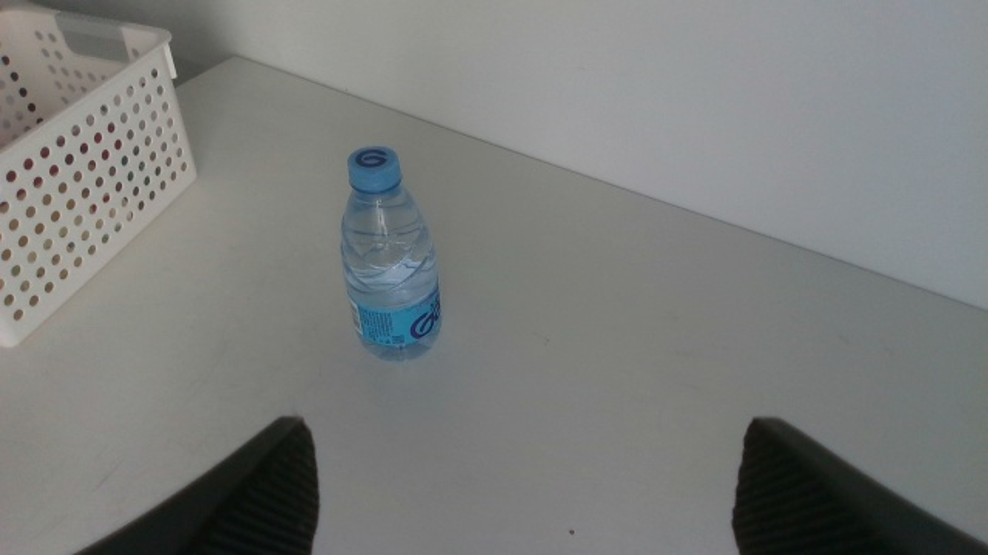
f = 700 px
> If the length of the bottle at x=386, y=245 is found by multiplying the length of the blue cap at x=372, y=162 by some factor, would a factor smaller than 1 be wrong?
yes
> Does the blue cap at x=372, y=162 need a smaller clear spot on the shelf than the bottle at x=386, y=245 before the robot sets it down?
yes
